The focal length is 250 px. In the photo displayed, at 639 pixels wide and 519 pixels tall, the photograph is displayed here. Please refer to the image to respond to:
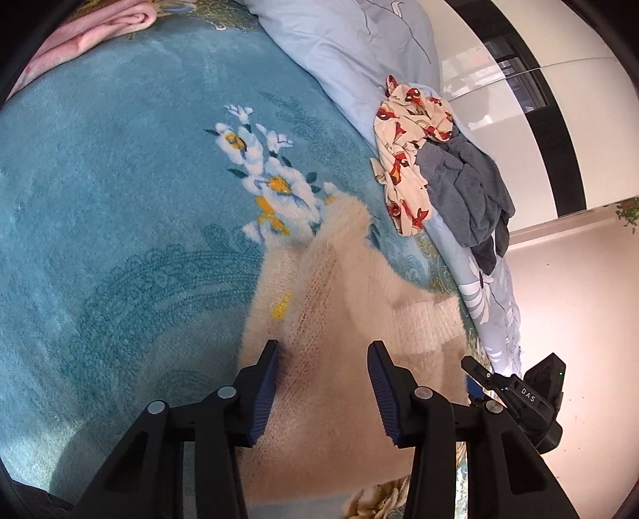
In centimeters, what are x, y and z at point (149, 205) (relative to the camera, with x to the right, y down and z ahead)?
(-12.8, -5.6, 14.2)

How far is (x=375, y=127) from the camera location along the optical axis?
13.19 inches

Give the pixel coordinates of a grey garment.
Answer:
(467, 191)

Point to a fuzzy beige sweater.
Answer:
[339, 319]

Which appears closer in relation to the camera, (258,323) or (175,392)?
(175,392)

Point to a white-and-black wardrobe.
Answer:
(538, 100)

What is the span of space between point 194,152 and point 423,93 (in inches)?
17.56

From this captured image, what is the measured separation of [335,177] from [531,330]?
2653mm

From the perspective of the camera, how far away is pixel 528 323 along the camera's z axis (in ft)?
6.072

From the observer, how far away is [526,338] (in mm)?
1794

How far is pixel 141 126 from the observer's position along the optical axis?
0.450ft

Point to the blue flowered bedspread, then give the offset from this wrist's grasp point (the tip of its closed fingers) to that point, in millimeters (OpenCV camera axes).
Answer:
[120,199], offset (-146, -94, -5)

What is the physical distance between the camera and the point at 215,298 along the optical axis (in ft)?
0.547

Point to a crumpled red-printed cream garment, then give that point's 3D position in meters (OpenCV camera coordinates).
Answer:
(411, 156), at (0.148, -0.208, 0.356)

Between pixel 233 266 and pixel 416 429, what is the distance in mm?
166

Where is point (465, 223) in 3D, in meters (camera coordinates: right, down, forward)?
(0.285, -0.115, 0.425)

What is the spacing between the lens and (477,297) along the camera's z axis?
0.489 meters

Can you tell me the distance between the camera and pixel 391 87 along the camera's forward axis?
38.2cm

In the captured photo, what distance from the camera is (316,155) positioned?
0.908 feet

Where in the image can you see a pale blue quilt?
(351, 48)

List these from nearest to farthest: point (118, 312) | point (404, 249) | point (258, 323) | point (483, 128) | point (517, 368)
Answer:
point (118, 312), point (258, 323), point (404, 249), point (517, 368), point (483, 128)

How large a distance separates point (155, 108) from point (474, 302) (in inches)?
25.67

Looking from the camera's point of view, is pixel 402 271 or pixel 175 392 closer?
pixel 175 392
